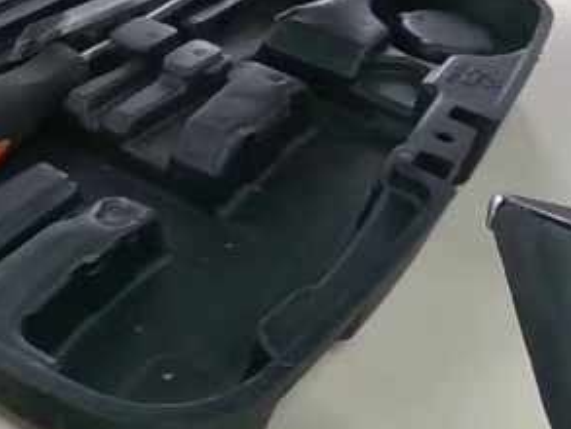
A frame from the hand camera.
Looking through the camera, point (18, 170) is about 0.207 m away.
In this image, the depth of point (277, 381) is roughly 0.142 m.
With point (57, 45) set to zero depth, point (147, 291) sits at -0.049 m.
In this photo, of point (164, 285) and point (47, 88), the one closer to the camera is point (164, 285).
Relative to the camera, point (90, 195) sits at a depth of 0.204 m.
